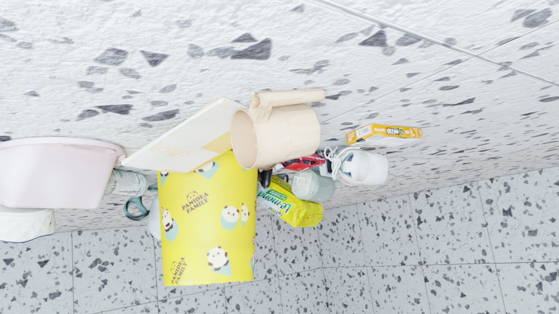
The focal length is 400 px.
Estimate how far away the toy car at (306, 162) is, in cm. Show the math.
Edge pixels: (284, 168), (323, 156)
Physical size ≈ 9.4 cm
Size in the image = √((323 − 284)² + (168 − 156)²) = 41 px
Depth = focal length × physical size ÷ size in the image = 400 × 9.4 ÷ 41 = 91.7 cm
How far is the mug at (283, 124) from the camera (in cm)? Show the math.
Edge pixels: (230, 129), (320, 129)
Physical size ≈ 12.5 cm
Size in the image = 320 − 230 = 90 px
Depth = focal length × physical size ÷ size in the image = 400 × 12.5 ÷ 90 = 55.6 cm
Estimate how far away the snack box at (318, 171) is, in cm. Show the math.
Edge pixels: (314, 168), (342, 186)
Physical size ≈ 10.0 cm
Size in the image = √((342 − 314)² + (186 − 168)²) = 33 px
Depth = focal length × physical size ÷ size in the image = 400 × 10.0 ÷ 33 = 121.2 cm
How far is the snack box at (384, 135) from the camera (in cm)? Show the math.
Edge pixels: (345, 134), (423, 136)
Physical size ≈ 16.0 cm
Size in the image = √((423 − 345)² + (136 − 134)²) = 78 px
Depth = focal length × physical size ÷ size in the image = 400 × 16.0 ÷ 78 = 82.1 cm
